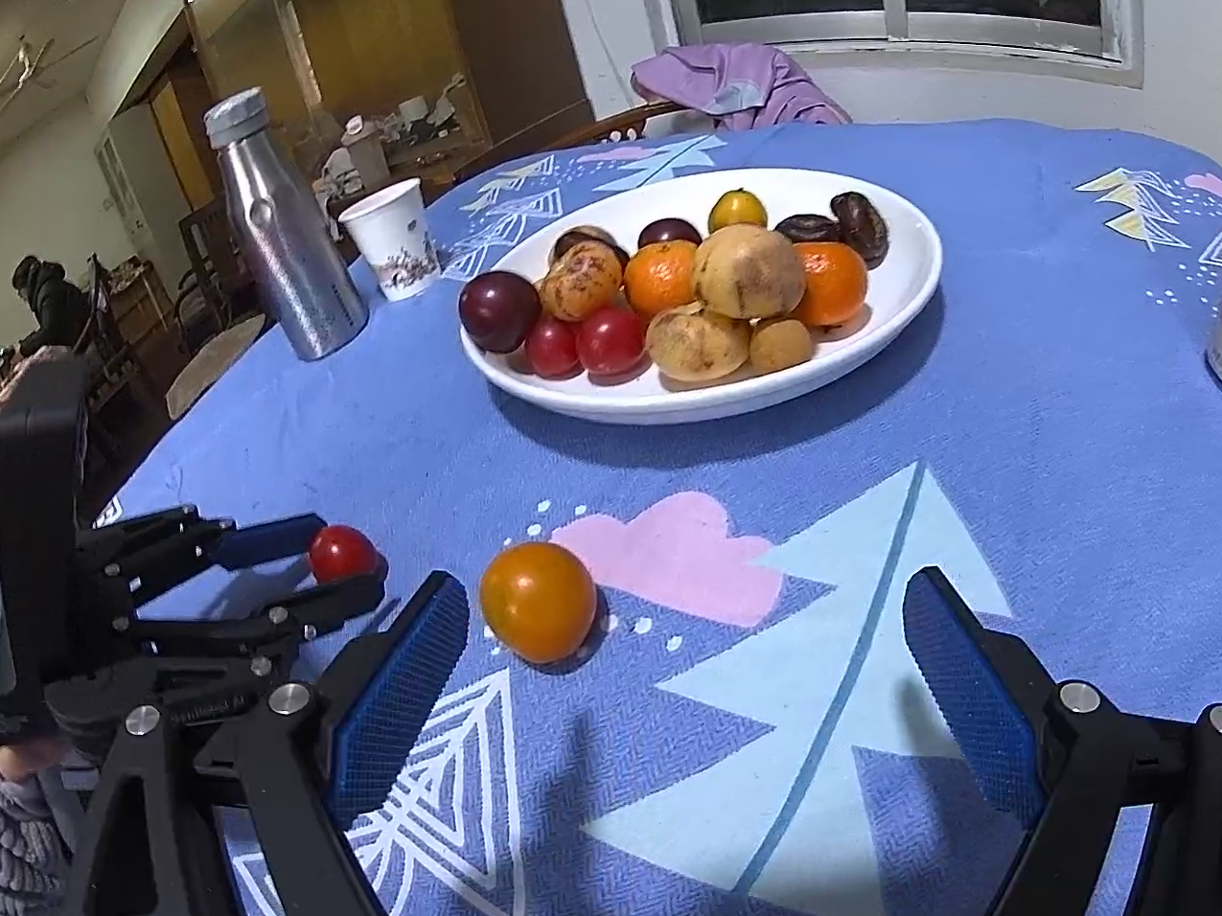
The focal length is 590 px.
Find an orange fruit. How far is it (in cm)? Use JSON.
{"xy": [539, 603], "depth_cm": 16.7}
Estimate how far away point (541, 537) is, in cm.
22.7
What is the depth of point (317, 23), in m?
1.081
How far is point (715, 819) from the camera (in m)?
0.135
